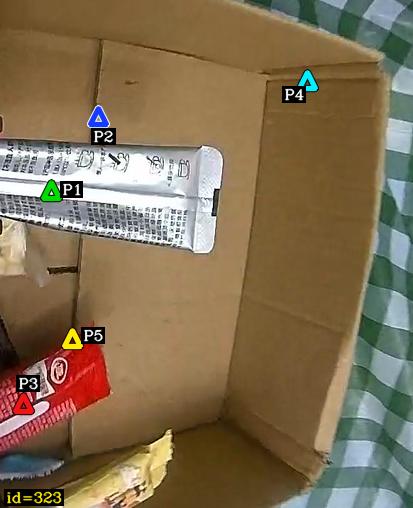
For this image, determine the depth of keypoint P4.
about 0.324 metres
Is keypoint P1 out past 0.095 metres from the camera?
yes
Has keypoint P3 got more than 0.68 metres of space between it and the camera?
no
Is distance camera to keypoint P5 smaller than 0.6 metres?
yes
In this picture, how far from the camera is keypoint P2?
about 0.282 metres
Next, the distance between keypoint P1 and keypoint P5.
about 0.178 metres
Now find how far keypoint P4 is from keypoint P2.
about 0.138 metres
